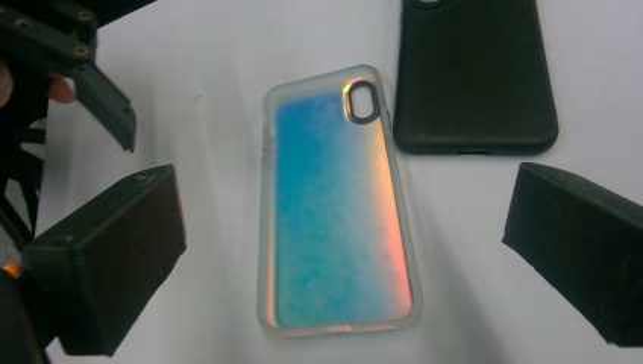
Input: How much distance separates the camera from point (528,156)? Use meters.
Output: Roughly 0.162 meters.
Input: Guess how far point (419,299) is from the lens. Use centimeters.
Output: Roughly 14.5 centimeters.
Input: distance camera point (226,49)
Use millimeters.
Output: Roughly 260 millimeters.
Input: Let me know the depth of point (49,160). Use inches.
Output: Roughly 9.9 inches.
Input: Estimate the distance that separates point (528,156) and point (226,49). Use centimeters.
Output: Roughly 22.3 centimeters.
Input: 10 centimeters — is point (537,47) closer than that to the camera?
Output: No.
